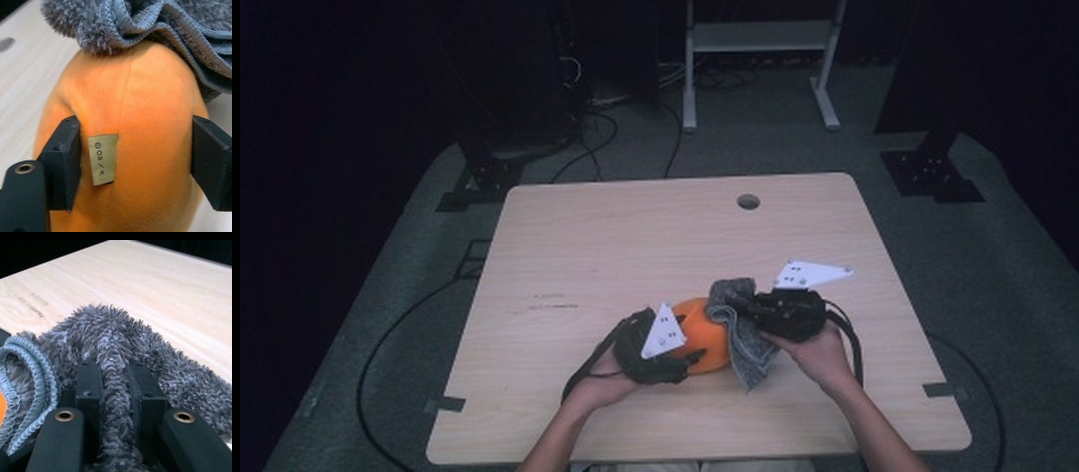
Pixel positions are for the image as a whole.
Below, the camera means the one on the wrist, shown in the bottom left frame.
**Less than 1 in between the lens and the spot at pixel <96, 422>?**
no

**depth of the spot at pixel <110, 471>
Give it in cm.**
Its depth is about 7.7 cm.

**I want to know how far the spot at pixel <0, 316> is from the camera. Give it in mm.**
Somewhere near 381 mm.

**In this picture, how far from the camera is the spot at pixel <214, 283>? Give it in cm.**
I'd estimate 43.2 cm.

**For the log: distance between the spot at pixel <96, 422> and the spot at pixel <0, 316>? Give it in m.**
My estimate is 0.367 m.

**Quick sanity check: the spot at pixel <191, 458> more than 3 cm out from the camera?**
yes

